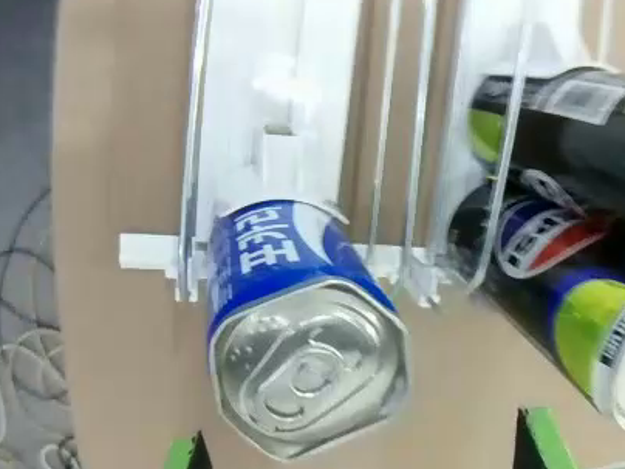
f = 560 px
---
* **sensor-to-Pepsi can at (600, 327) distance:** 15.3 cm
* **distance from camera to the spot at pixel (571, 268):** 17.8 cm
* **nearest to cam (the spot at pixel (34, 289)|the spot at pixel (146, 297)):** the spot at pixel (146, 297)
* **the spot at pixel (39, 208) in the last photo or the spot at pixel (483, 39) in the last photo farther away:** the spot at pixel (39, 208) in the last photo
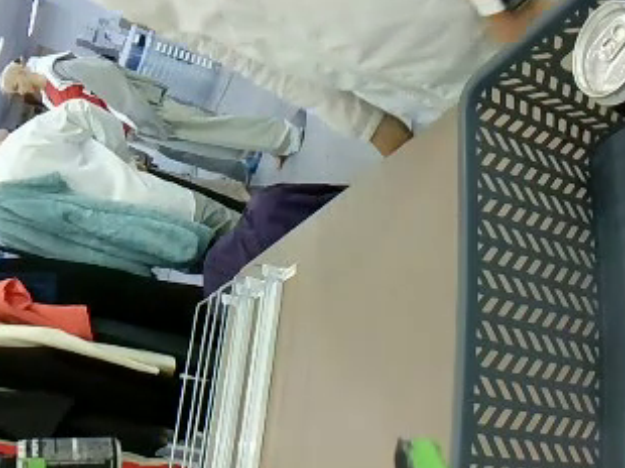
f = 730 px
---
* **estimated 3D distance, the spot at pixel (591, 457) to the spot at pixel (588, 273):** 13.3 cm
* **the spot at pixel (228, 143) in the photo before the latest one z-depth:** 24.9 cm
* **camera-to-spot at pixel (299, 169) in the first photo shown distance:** 25.2 cm
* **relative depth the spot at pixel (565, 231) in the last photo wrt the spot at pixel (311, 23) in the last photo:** -21.6 cm
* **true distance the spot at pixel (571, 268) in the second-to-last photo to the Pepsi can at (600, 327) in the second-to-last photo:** 3.0 cm
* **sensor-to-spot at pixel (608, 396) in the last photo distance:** 49.4 cm
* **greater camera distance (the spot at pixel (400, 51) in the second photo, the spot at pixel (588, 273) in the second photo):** the spot at pixel (400, 51) in the second photo
